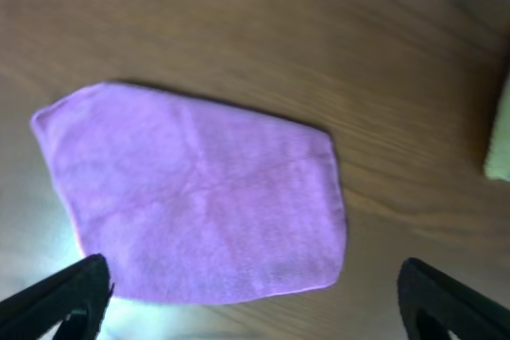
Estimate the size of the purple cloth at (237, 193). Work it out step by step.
Physical span ≈ 31.7 cm
Edges: (59, 193), (340, 193)
Span in the image = 340 - 59 = 281 px
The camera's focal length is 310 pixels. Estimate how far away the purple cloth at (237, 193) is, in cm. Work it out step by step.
Depth = focal length · physical span / span in the image = 310 · 31.7 / 281 = 35.0 cm
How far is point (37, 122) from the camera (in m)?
0.331
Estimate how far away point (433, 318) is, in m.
0.077
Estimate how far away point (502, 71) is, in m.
0.341
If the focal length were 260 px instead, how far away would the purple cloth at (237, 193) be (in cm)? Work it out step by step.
Depth = focal length · physical span / span in the image = 260 · 31.7 / 281 = 29.3 cm
